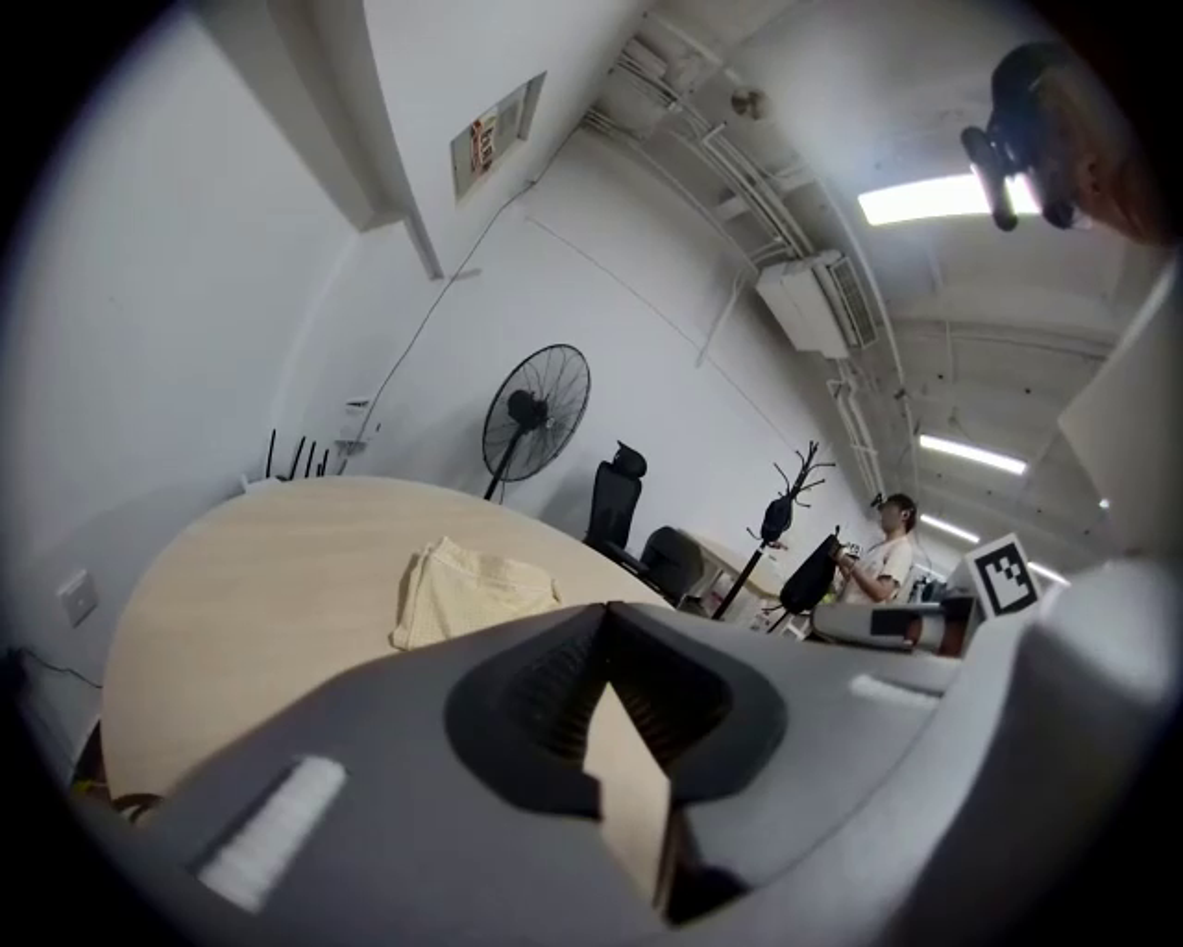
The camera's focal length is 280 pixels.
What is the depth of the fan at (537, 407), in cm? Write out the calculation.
Real span ≈ 80.6 cm
Endpoints: (491, 478), (576, 350)
Span in the image = √((576 - 491)² + (478 - 350)²) = 154 px
Distance = focal length · real span / span in the image = 280 · 80.6 / 154 = 146.5 cm
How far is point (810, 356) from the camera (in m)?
2.614
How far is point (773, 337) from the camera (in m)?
2.338
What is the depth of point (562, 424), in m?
1.658
